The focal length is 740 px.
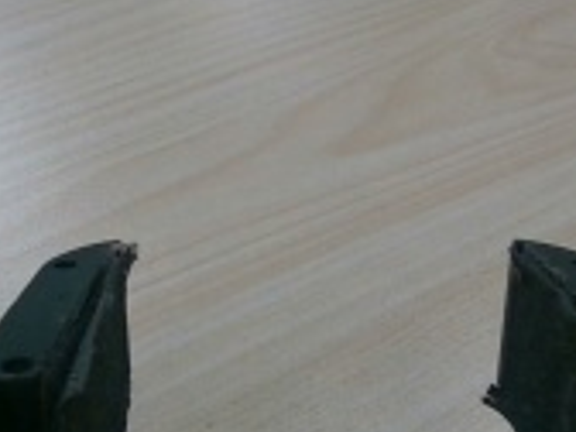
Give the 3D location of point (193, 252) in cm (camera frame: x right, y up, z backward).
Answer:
(-2.2, -0.8, -17.2)

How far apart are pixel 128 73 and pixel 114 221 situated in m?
0.069

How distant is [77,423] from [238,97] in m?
0.159

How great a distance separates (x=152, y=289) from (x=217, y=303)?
0.61 inches

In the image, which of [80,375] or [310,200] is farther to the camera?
[310,200]

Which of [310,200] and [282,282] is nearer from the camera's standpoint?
[282,282]

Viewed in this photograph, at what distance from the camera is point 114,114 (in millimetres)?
216

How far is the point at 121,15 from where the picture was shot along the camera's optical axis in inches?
10.34

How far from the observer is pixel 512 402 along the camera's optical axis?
0.098 meters

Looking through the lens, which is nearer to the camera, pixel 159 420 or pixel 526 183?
pixel 159 420

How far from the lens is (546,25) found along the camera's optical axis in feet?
0.811

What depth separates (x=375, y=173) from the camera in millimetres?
193

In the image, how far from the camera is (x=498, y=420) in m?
0.138

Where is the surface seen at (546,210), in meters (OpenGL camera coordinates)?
(0.062, 0.001, -0.181)

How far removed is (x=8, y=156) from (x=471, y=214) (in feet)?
0.407

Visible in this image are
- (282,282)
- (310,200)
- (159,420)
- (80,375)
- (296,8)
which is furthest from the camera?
(296,8)

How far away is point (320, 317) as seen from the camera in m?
0.157

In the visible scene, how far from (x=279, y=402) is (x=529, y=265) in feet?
0.211

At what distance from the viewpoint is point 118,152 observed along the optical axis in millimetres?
202

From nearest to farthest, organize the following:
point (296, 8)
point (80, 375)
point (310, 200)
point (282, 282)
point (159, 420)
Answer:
point (80, 375)
point (159, 420)
point (282, 282)
point (310, 200)
point (296, 8)

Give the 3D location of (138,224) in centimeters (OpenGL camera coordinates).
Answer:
(-3.7, -0.2, -18.0)

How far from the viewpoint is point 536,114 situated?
0.695 feet

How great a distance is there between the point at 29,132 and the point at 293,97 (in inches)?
3.03
